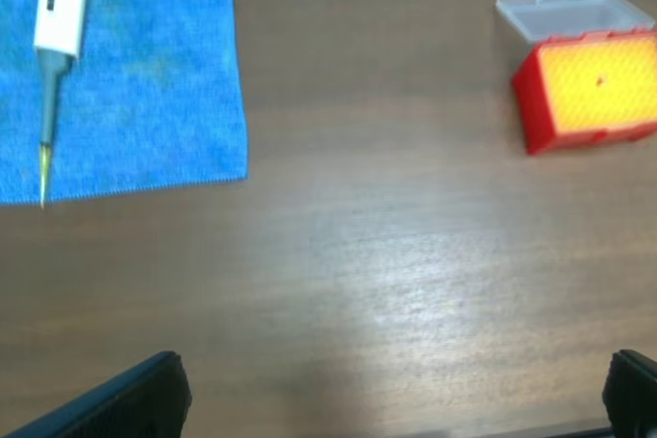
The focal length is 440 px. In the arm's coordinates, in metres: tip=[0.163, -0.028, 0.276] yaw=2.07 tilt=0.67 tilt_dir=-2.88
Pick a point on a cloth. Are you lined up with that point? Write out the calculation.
Cloth: at (153, 97)
Where the gripper would land if lowered straight down: (346, 319)
Error right in the picture ≈ -0.179 m
Error up in the picture ≈ 0.191 m
Picture right, in the arm's axes = (cos(yaw), sin(yaw)) = (cos(2.07), sin(2.07)) = (-0.479, 0.878)
Picture up, in the arm's axes = (-sin(yaw), cos(yaw)) = (-0.878, -0.479)
Move = error right · picture right + error up · picture up = -0.179 · (-0.479, 0.878) + 0.191 · (-0.878, -0.479) = (-0.082, -0.249) m
Goal = tip + move = (0.163, -0.028) + (-0.082, -0.249) = (0.081, -0.277) m
Distance to move = √((-0.082)² + (-0.249)²) = 0.262 m
Lined up (within 0.02 m)? 0.262 ≥ 0.02, so no
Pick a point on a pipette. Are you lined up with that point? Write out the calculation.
Pipette: at (59, 16)
Where the gripper would land if lowered straight down: (346, 319)
Error right in the picture ≈ -0.257 m
Error up in the picture ≈ 0.251 m
Picture right, in the arm's axes = (cos(yaw), sin(yaw)) = (cos(2.07), sin(2.07)) = (-0.479, 0.878)
Picture up, in the arm's axes = (-sin(yaw), cos(yaw)) = (-0.878, -0.479)
Move = error right · picture right + error up · picture up = -0.257 · (-0.479, 0.878) + 0.251 · (-0.878, -0.479) = (-0.097, -0.346) m
Goal = tip + move = (0.163, -0.028) + (-0.097, -0.346) = (0.066, -0.374) m
Distance to move = √((-0.097)² + (-0.346)²) = 0.359 m
Lined up (within 0.02 m)? 0.359 ≥ 0.02, so no
